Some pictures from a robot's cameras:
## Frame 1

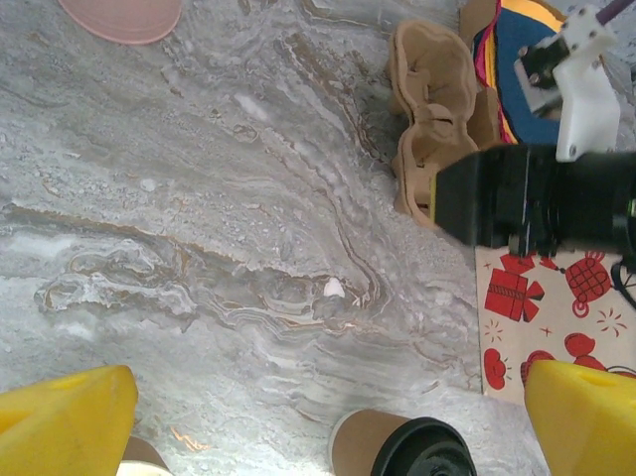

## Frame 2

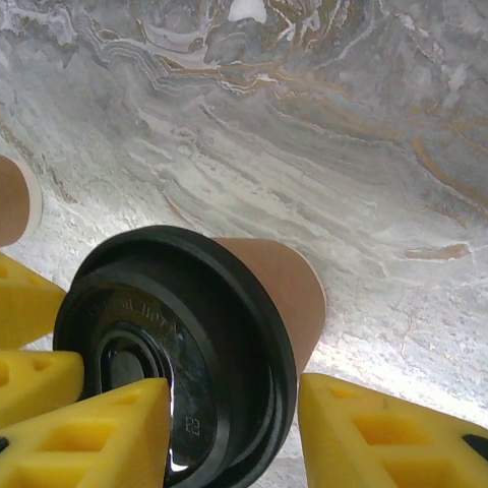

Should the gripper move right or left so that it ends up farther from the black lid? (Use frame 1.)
Left.
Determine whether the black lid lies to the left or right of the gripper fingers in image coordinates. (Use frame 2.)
Left.
